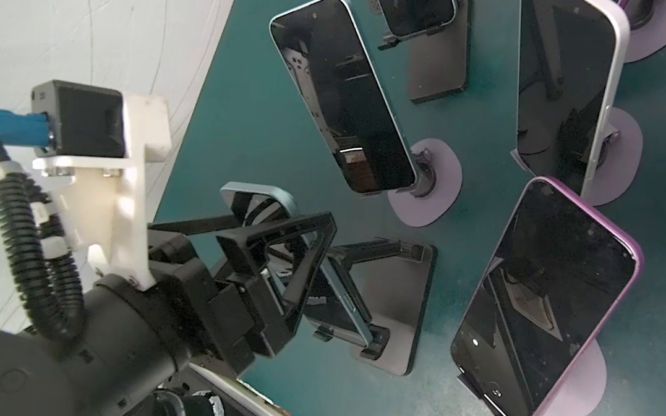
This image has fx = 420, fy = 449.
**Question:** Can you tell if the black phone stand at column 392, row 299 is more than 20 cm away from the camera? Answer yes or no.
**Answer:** yes

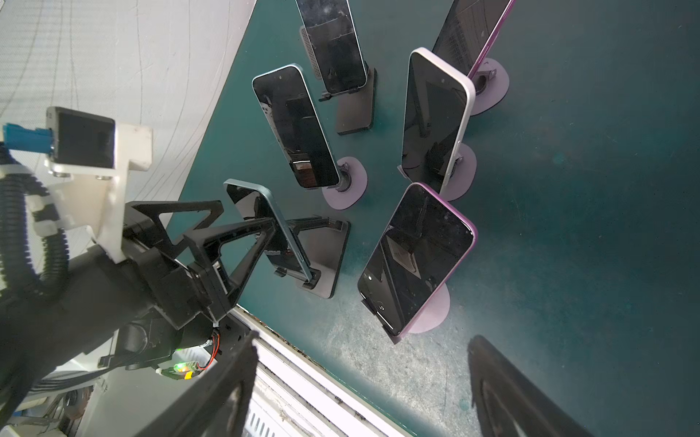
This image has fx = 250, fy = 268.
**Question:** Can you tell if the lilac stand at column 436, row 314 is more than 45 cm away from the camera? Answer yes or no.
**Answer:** no

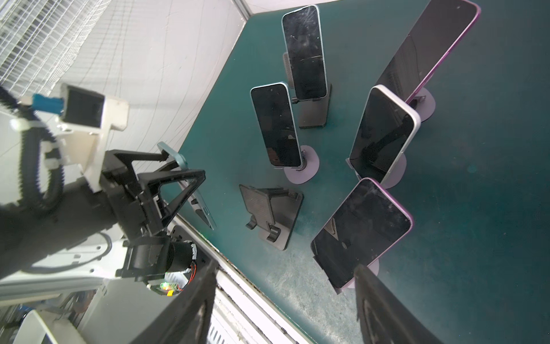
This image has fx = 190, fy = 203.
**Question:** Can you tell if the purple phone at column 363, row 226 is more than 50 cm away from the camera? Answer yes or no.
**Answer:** no

